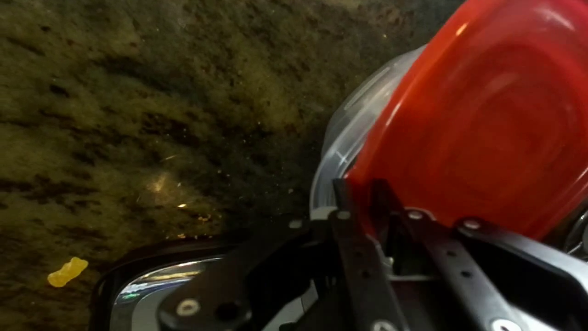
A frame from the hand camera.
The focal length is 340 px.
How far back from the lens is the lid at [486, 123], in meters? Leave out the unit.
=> 0.174
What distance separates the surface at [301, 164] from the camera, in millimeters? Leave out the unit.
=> 265
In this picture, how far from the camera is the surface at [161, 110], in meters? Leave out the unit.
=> 0.217
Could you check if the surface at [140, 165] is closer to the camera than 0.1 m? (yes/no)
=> No
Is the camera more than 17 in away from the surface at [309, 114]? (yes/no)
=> No
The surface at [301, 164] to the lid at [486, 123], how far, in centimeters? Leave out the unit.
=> 13.3
